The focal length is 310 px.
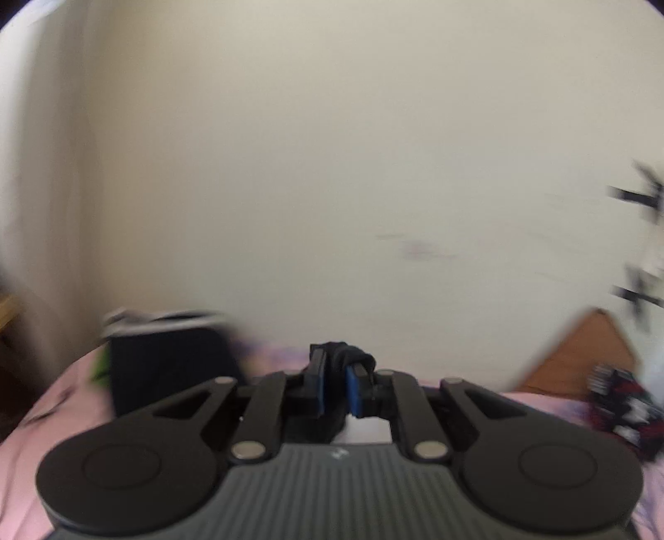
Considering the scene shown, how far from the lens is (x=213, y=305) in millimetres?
445

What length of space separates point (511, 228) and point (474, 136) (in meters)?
0.137

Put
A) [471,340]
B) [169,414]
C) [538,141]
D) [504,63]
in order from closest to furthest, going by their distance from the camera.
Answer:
[169,414]
[504,63]
[538,141]
[471,340]

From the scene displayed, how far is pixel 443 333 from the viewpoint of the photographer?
0.446 meters

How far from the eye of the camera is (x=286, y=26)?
0.286m

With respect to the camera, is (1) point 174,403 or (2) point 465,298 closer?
(1) point 174,403

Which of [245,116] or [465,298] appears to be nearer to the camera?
[245,116]

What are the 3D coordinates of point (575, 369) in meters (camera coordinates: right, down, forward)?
(0.449, 0.160, 0.443)

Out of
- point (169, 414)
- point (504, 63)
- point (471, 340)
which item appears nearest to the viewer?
point (169, 414)

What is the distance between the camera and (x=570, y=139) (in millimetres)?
318

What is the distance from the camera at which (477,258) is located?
15.69 inches

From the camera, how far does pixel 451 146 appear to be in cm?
34.3

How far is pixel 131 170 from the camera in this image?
1.194 feet

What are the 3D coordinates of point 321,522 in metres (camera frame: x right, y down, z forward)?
(-0.003, 0.039, 0.040)

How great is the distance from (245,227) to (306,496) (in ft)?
1.271

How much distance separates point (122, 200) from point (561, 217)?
0.669m

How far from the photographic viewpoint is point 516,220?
0.374 metres

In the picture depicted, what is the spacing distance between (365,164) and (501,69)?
237 millimetres

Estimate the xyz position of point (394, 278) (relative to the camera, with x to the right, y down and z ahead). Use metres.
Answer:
(0.075, -0.008, 0.416)

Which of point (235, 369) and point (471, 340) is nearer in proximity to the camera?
point (235, 369)

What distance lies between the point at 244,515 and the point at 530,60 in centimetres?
50.5

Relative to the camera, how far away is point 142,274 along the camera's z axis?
42.8cm

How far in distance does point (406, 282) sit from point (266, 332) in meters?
0.220
